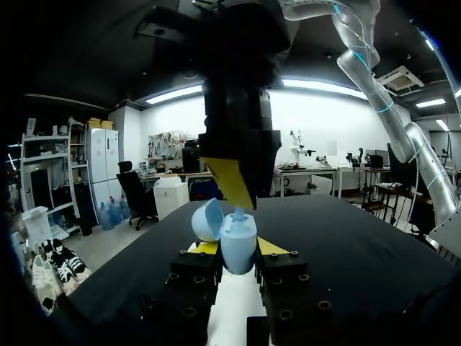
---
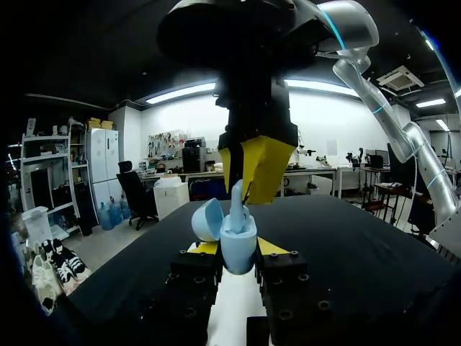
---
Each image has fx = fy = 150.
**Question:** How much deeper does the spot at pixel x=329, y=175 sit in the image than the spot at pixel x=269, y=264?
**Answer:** 2.22 m.

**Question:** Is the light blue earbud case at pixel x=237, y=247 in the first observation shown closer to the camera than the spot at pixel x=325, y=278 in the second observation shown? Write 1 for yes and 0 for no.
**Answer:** 1

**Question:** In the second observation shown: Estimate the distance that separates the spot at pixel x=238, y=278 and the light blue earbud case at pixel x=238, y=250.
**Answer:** 0.15 m.

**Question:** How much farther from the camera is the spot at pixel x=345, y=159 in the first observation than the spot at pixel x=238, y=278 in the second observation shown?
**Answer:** 2.66 m.

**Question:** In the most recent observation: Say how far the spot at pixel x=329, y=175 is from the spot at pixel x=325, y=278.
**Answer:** 2.54 m.

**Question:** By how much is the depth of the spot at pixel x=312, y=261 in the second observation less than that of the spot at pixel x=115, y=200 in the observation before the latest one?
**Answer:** 1.94 m.

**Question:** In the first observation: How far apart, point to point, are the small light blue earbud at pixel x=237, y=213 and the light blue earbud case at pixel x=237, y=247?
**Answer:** 0.03 m.

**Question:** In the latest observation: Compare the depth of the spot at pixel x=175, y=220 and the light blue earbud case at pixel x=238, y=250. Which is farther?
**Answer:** The spot at pixel x=175, y=220.

